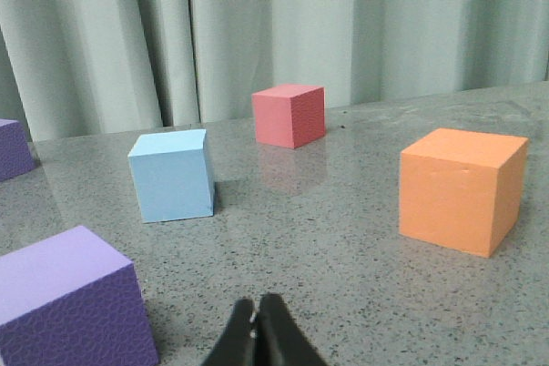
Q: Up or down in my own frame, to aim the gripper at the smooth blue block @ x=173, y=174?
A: down
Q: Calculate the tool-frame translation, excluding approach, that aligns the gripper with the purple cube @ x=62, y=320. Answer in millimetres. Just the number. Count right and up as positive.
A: (-84, -39)
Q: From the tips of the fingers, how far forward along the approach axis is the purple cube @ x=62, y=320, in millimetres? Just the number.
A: 62
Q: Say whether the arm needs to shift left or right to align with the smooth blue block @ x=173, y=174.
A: left
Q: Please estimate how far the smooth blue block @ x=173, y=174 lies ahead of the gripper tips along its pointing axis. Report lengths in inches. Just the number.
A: 9.9
